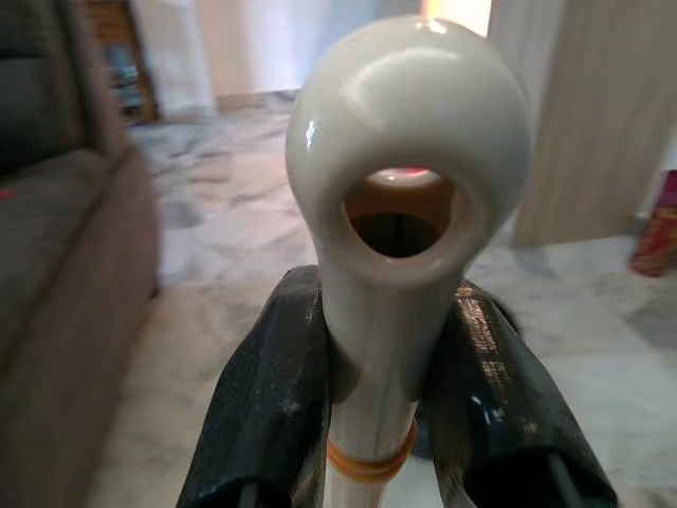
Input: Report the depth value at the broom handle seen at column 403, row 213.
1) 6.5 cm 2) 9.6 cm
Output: 1
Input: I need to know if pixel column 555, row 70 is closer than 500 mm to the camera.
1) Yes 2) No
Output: 2
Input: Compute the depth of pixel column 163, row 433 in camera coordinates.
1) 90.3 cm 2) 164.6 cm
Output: 1
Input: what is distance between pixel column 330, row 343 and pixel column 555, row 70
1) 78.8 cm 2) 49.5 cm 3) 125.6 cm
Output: 3
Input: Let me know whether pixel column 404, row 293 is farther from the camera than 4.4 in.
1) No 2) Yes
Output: 1
